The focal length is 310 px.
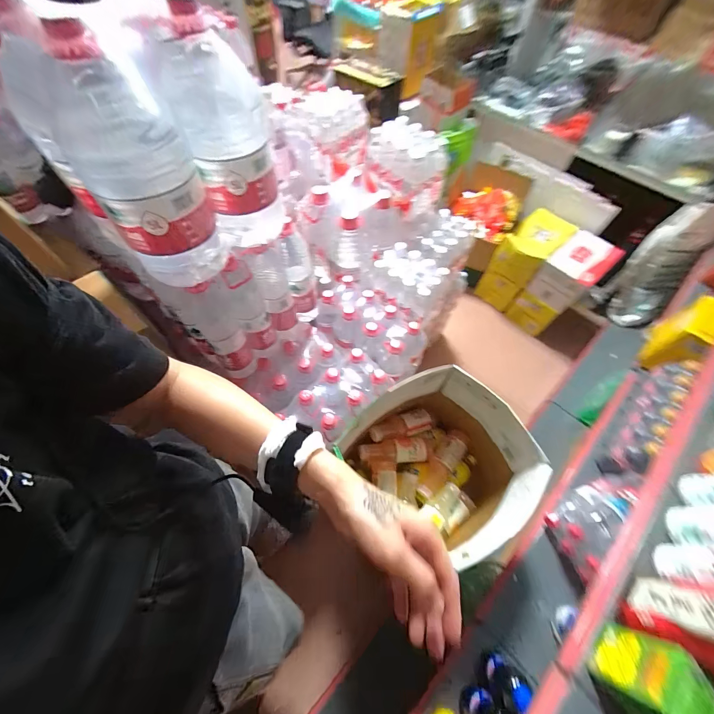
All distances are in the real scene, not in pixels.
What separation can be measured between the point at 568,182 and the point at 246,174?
1.741m

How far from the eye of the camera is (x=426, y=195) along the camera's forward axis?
3.580ft

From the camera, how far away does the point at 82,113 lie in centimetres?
38.1

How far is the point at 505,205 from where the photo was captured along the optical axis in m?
1.591

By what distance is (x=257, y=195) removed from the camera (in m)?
0.567

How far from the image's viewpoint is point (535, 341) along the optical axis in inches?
67.32

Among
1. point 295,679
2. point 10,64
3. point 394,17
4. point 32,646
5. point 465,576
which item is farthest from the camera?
point 394,17

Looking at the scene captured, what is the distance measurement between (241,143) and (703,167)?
1.770 m

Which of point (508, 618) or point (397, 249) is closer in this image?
point (508, 618)

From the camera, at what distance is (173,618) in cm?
31.9

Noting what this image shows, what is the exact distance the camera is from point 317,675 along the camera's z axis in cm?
91.5

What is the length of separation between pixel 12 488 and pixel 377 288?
101.0cm

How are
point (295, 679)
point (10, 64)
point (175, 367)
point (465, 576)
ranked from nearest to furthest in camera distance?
1. point (175, 367)
2. point (10, 64)
3. point (465, 576)
4. point (295, 679)

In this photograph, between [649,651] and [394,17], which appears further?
[394,17]

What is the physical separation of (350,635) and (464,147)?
2211 mm

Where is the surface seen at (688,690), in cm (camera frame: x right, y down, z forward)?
(33.2, 33.4, 31.0)

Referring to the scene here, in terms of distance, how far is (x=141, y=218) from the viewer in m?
0.461

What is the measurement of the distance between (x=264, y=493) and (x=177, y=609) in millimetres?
143

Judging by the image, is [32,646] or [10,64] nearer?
[32,646]

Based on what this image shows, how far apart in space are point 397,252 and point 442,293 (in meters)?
0.220

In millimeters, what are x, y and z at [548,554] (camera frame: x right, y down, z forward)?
(491, 506, 792)

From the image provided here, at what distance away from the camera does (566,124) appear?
4.757 ft

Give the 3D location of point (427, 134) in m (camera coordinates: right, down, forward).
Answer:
(0.233, -0.742, 1.029)
